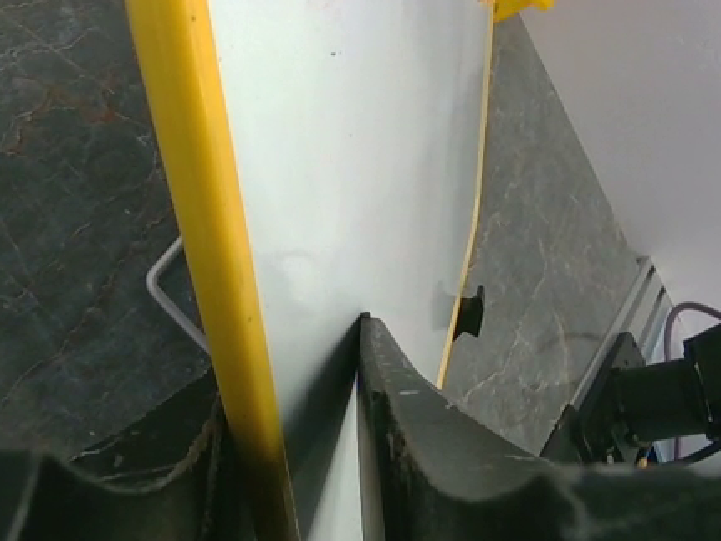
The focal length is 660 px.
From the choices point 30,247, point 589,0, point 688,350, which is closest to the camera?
point 30,247

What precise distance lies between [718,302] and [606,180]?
0.196 meters

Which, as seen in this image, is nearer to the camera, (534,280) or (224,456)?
(224,456)

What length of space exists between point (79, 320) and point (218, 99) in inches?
7.87

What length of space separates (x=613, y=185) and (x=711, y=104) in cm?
13.5

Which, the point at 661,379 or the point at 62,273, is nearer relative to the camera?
the point at 62,273

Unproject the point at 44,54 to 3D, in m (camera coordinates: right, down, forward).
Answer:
(-0.131, -0.090, 0.260)

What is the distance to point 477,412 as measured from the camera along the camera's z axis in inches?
16.82

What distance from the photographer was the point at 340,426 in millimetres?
132

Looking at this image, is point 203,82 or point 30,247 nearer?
point 203,82

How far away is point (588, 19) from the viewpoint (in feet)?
2.480

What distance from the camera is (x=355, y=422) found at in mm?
145

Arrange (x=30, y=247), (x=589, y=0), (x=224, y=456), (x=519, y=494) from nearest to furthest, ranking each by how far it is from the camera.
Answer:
(x=519, y=494) → (x=224, y=456) → (x=30, y=247) → (x=589, y=0)

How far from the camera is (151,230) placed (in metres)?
0.276

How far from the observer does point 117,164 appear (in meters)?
0.272

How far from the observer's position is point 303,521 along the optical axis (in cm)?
10.6

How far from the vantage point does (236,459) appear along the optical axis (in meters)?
0.095

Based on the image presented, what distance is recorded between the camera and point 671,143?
760 mm

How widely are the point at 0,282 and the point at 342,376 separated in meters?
0.153

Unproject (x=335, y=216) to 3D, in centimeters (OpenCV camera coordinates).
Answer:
(-0.5, -1.0, 11.7)

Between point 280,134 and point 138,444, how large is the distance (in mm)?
45

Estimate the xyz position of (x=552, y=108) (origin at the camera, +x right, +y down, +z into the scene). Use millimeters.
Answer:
(217, -185, 753)

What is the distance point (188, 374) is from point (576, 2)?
0.679 metres
